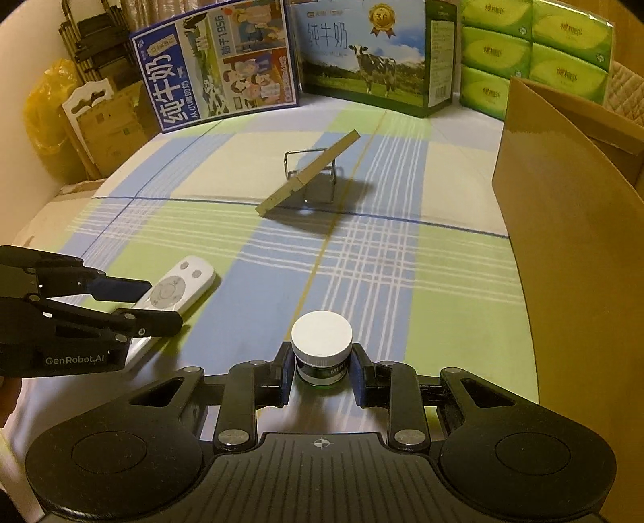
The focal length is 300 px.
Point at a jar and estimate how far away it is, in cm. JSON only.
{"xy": [320, 336], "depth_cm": 12.7}
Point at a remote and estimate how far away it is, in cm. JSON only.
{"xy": [191, 276], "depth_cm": 21.6}
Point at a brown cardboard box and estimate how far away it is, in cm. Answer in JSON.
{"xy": [573, 213], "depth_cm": 11.8}
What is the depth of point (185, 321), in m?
0.208
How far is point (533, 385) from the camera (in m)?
0.148
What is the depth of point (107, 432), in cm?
4.8
